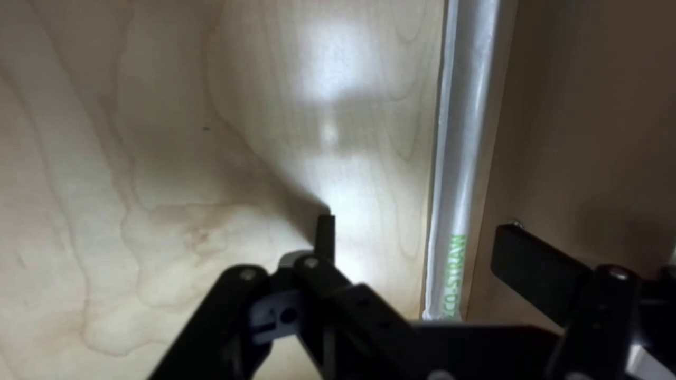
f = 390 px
(1) Would you say the surface at <559, 215> lies more than 10 cm from where the camera is?
(A) Yes
(B) No
Solution: A
(2) Identify whichever of the surface at <92, 330> and the surface at <584, 47> lies farther from the camera.
(A) the surface at <92, 330>
(B) the surface at <584, 47>
Solution: A
(3) Estimate how far from the lens the surface at <185, 287> is.
(A) 48.1 cm
(B) 15.3 cm
(C) 27.1 cm
Solution: B
(4) Which is more close to camera, the surface at <118, 187> or the surface at <176, 357>?
(A) the surface at <176, 357>
(B) the surface at <118, 187>
Solution: A
(5) distance camera the surface at <109, 213>
(A) 26.0 cm
(B) 52.5 cm
(C) 12.9 cm
(D) 105.7 cm
Solution: C
(6) Can you estimate how far the surface at <109, 213> is from the surface at <118, 187>? (in cm)
Solution: 1.0 cm
(7) How far is the surface at <559, 215> to the surface at <584, 47>?
(A) 6.0 cm
(B) 3.6 cm
(C) 16.1 cm
(D) 9.8 cm
Solution: A
